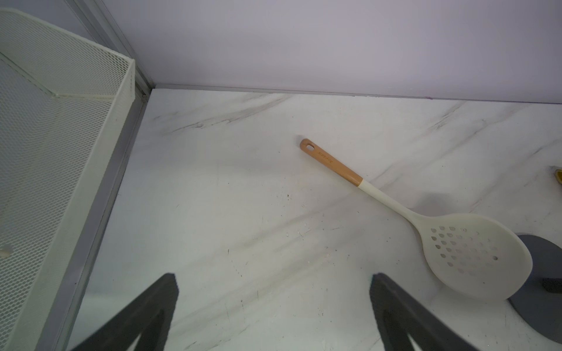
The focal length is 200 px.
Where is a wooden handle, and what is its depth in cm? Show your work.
Position in the image: (317, 152)
Edge pixels: (301, 141), (360, 183)
Span in pixels = √((360 - 301)² + (183 - 141)²) = 72 px
True span ≈ 12.4 cm
Depth = focal length · true span / span in pixels = 200 · 12.4 / 72 = 34.4 cm
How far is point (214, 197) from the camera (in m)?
0.343
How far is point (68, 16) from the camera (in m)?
0.291
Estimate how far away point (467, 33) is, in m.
0.338
